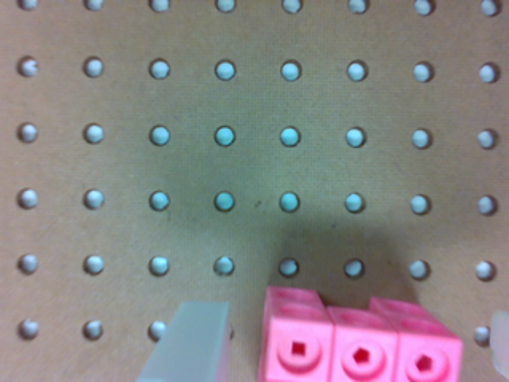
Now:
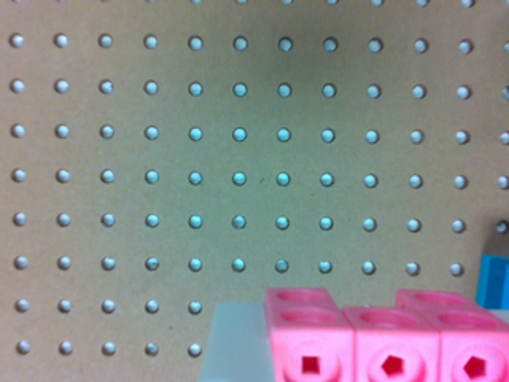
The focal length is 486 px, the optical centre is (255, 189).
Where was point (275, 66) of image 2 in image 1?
[278, 32]
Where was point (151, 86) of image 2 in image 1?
[92, 64]
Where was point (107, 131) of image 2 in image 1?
[26, 131]
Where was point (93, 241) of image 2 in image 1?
[7, 294]
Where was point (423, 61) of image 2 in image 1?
[500, 25]
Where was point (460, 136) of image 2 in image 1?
out of view
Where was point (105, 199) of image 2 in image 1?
[25, 233]
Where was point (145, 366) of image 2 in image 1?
out of view
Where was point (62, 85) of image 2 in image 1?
out of view
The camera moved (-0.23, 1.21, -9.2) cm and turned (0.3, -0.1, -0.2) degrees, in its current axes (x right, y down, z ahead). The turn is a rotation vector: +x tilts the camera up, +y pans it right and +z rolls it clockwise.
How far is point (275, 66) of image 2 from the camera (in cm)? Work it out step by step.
Match in image 1: (278, 32)
Lens distortion: small
Without the rotation = (278, 32) rotated by (-0.3, 0.1, 0.2) degrees = (279, 35)
Disparity in y = 35 − 66 = -31 px
Pixels from centre = 35 − 189 = -154 px
Depth = (focal length × move down − pixels from centre × move ahead) ÷ disparity = (486 × 1.21 − (-154) × (-9.2)) ÷ (-31) = (588.06 − 1416.8) ÷ (-31) = -828.74 ÷ (-31) = 26.7 cm
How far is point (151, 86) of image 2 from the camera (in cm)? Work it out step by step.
Match in image 1: (92, 64)
Lens distortion: small
Without the rotation = (92, 64) rotated by (-0.3, 0.1, 0.2) degrees = (94, 66)
Disparity in x = 94 − 151 = -57 px
Pixels from centre = 94 − 255 = -161 px
Depth = (focal length × move right − pixels from centre × move ahead) ÷ disparity = (486 × (-0.23) − (-161) × (-9.2)) ÷ (-57) = (-111.78 − 1481.2) ÷ (-57) = -1592.98 ÷ (-57) = 27.9 cm
